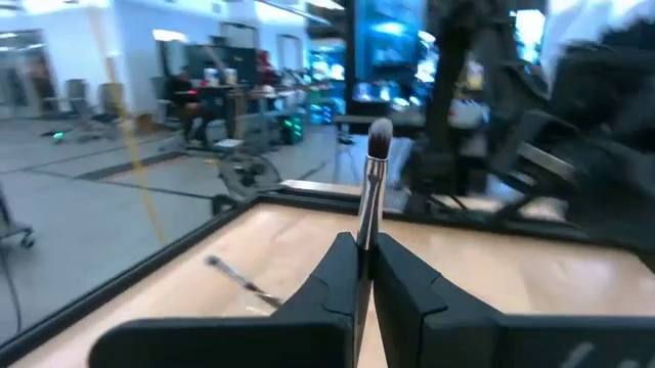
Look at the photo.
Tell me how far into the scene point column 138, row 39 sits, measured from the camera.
486.6 cm.

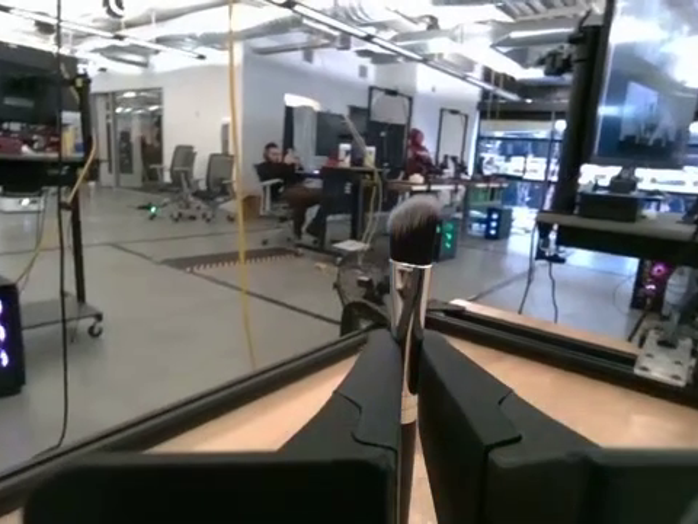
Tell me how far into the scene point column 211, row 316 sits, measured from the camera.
306.5 cm.

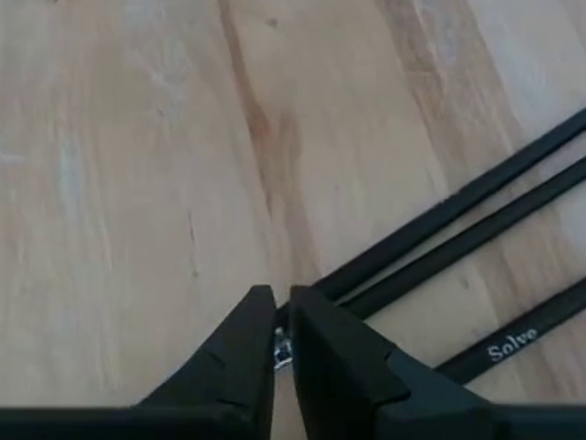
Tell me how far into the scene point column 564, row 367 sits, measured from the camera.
11.8 cm.

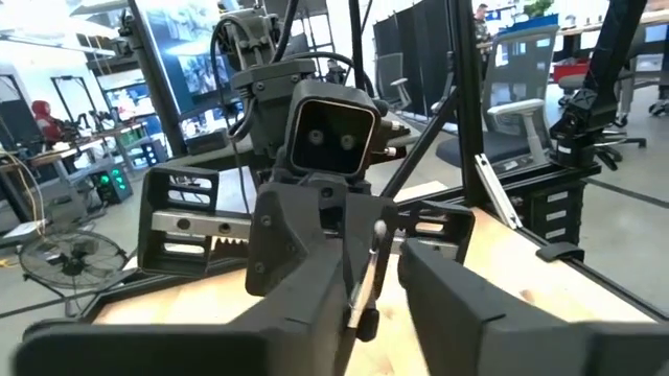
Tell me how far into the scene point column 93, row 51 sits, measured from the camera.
442.4 cm.

